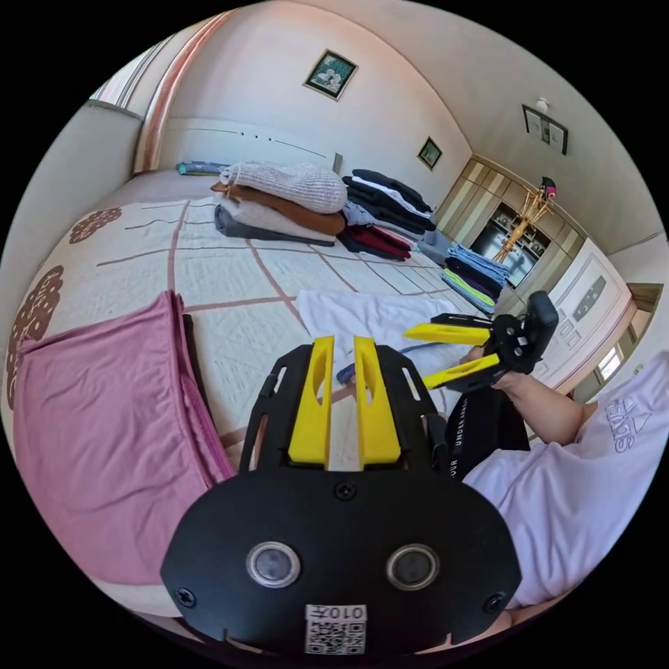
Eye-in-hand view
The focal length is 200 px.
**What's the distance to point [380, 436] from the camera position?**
It's 7 cm away.

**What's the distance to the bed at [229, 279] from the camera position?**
It's 34 cm away.

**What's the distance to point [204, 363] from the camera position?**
It's 21 cm away.

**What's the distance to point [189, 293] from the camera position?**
It's 28 cm away.

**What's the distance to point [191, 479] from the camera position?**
It's 12 cm away.

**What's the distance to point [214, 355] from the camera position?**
It's 22 cm away.

